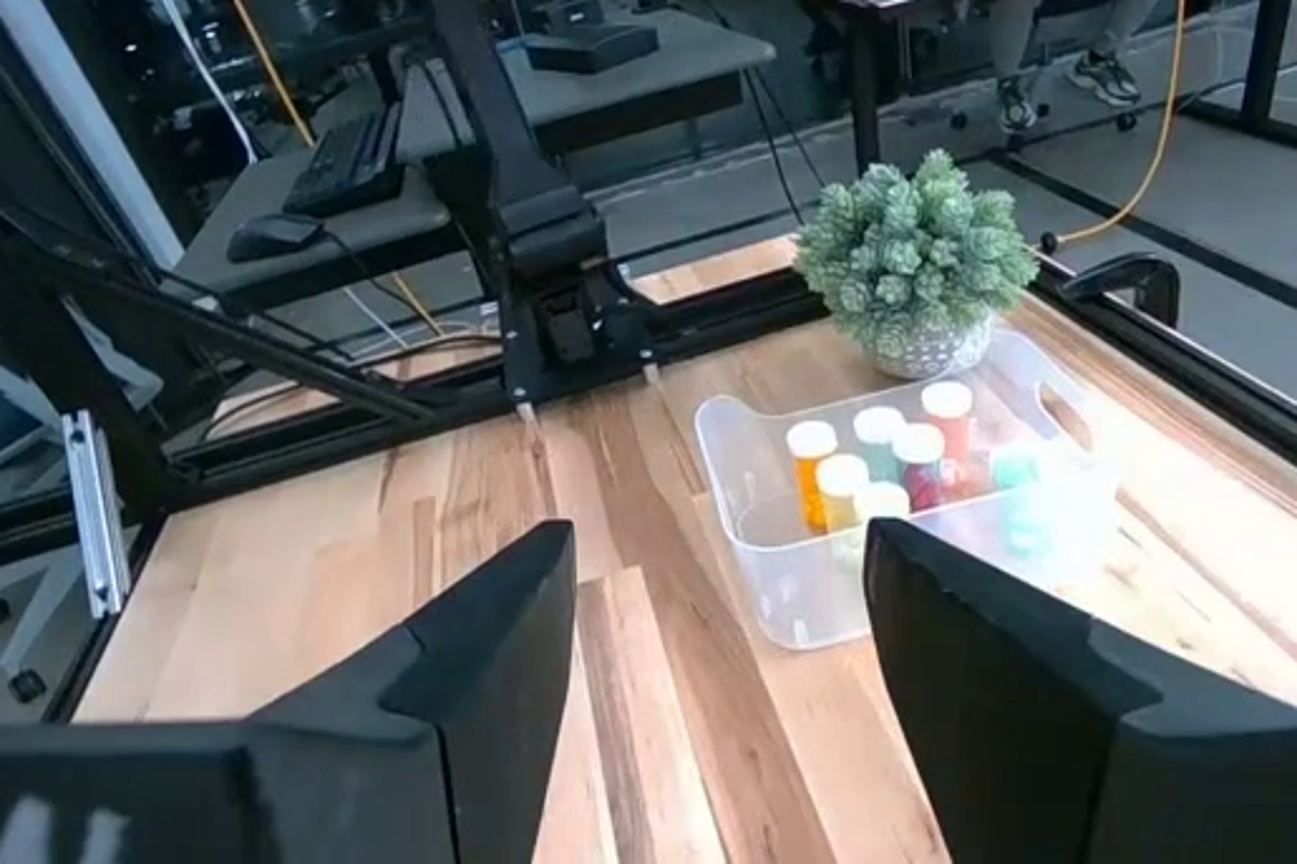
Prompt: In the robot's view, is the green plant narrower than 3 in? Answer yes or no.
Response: no

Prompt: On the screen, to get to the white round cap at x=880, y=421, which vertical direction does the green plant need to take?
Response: down

